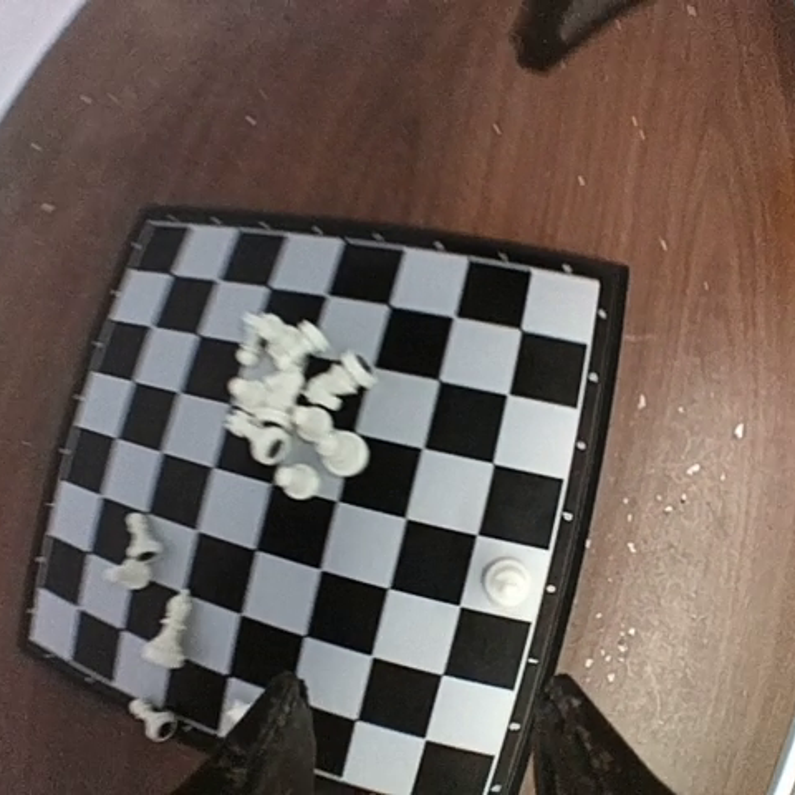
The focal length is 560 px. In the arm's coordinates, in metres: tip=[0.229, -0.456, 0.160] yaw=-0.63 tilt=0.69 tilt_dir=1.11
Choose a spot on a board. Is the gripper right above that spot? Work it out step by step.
Board: at (348, 588)
Where the gripper would land: (467, 618)
Error right in the picture ≈ -0.052 m
Error up in the picture ≈ 0.013 m
Picture right, in the arm's axes = (cos(yaw), sin(yaw)) = (cos(-0.63), sin(-0.63)) = (0.808, -0.589)
Picture up, in the arm's axes = (-sin(yaw), cos(yaw)) = (0.589, 0.808)
Move = error right × picture right + error up × picture up = -0.052 × (0.808, -0.589) + 0.013 × (0.589, 0.808) = (-0.034, 0.041) m
Target = tip + move = (0.229, -0.456) + (-0.034, 0.041) = (0.195, -0.415) m
Length of the move = √((-0.034)² + 0.041²) = 0.053 m
Lined up (within 0.02 m)? 0.053 ≥ 0.02, so no
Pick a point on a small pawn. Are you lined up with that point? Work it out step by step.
Small pawn: at (297, 479)
Where the gripper would land: (467, 618)
Error right in the picture ≈ -0.075 m
Error up in the picture ≈ 0.060 m
Picture right, in the arm's axes = (cos(yaw), sin(yaw)) = (cos(-0.63), sin(-0.63)) = (0.808, -0.589)
Picture up, in the arm's axes = (-sin(yaw), cos(yaw)) = (0.589, 0.808)
Move = error right × picture right + error up × picture up = -0.075 × (0.808, -0.589) + 0.060 × (0.589, 0.808) = (-0.025, 0.093) m
Target = tip + move = (0.229, -0.456) + (-0.025, 0.093) = (0.204, -0.363) m
Length of the move = √((-0.025)² + 0.093²) = 0.096 m
Lined up (within 0.02 m)? 0.096 ≥ 0.02, so no
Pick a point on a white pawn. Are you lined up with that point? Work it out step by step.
White pawn: at (164, 653)
Where the gripper would land: (467, 618)
Error right in the picture ≈ -0.135 m
Error up in the picture ≈ -0.023 m
Picture right, in the arm's axes = (cos(yaw), sin(yaw)) = (cos(-0.63), sin(-0.63)) = (0.808, -0.589)
Picture up, in the arm's axes = (-sin(yaw), cos(yaw)) = (0.589, 0.808)
Move = error right × picture right + error up × picture up = -0.135 × (0.808, -0.589) + (-0.023) × (0.589, 0.808) = (-0.123, 0.061) m
Target = tip + move = (0.229, -0.456) + (-0.123, 0.061) = (0.106, -0.395) m
Length of the move = √((-0.123)² + 0.061²) = 0.137 m
Lined up (within 0.02 m)? 0.137 ≥ 0.02, so no
